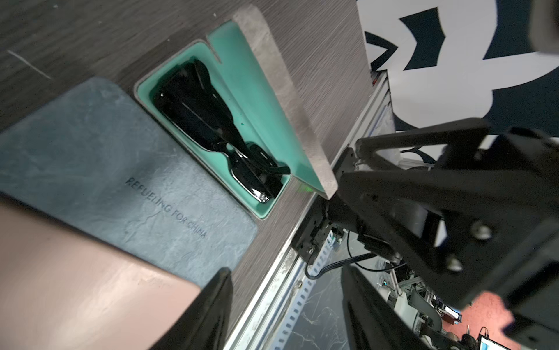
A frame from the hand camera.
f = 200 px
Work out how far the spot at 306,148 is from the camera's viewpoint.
15.2 cm
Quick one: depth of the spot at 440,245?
9.4 cm
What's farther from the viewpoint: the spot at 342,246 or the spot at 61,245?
the spot at 342,246
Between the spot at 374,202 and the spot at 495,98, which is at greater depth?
the spot at 495,98
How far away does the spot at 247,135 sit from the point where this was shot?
19.8 cm
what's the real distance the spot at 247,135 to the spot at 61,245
14.2 cm
